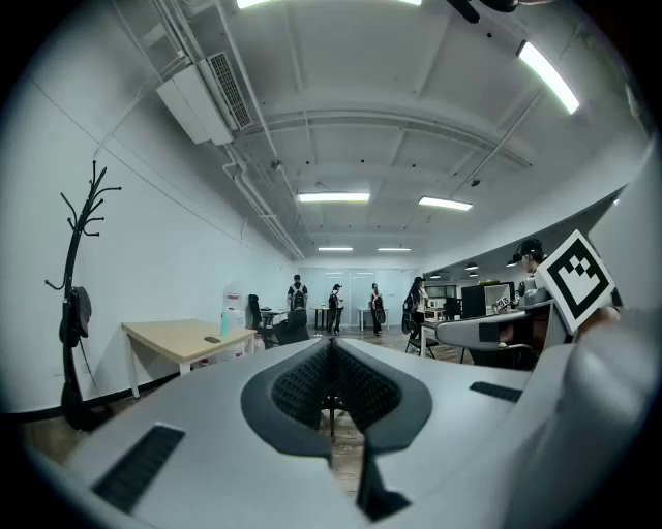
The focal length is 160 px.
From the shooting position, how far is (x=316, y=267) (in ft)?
21.475

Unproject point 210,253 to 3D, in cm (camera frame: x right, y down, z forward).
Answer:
(-198.3, -13.9, 223.3)

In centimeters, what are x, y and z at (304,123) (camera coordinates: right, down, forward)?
(-40.8, -217.1, 197.5)

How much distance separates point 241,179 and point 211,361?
9.342ft

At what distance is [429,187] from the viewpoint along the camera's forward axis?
355.4cm

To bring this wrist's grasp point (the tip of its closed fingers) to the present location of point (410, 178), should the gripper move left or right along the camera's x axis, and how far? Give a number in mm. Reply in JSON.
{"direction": "right", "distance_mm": 1921}

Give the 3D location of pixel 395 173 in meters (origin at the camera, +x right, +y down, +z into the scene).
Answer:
(1.505, -2.073, 3.226)

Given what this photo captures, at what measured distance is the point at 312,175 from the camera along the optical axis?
3372 mm

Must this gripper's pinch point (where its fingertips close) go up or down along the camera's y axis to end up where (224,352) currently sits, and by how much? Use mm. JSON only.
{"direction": "down", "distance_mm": 1299}

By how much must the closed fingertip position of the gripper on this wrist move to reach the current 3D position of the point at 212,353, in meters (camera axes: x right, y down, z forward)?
(-0.963, 0.691, 0.881)

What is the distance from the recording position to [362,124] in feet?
6.650

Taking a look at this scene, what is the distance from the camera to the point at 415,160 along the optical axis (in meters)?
2.796

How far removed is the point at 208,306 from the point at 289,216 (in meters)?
3.670

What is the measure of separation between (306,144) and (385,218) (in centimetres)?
373.1

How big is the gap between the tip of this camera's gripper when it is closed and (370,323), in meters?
6.376

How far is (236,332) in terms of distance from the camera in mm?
1541

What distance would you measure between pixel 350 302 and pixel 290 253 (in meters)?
3.207

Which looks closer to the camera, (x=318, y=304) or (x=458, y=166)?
(x=458, y=166)

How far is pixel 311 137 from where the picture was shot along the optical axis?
94.74 inches

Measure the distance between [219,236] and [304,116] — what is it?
2.355 m

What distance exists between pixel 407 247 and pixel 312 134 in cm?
570.1

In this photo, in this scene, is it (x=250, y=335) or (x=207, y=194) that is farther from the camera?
(x=207, y=194)

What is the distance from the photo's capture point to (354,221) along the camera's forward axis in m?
5.635

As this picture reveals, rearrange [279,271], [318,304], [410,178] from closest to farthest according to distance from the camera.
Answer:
[410,178], [279,271], [318,304]

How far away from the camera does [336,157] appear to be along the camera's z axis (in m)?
2.876

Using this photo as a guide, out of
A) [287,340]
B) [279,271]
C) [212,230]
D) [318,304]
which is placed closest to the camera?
[287,340]
